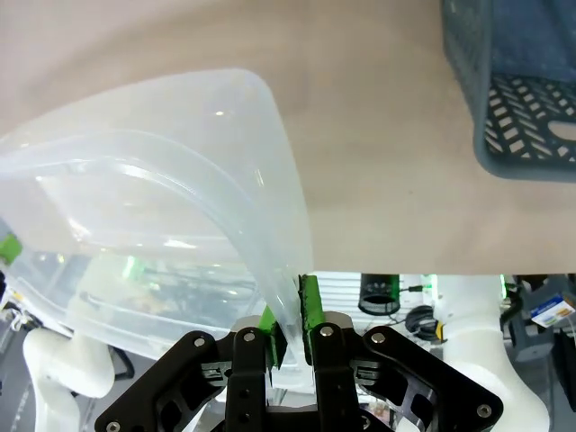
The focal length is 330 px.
Input: Estimate the distance between the camera and the spot at pixel <287, 62>.
Output: 9.8 in.
Input: How far from the spot at pixel <310, 310> is the spot at pixel <360, 251>?
Output: 11.1 in.
Input: What is the Euclidean distance between the spot at pixel <287, 62> and the spot at pixel <143, 396>?
Output: 9.9 in.
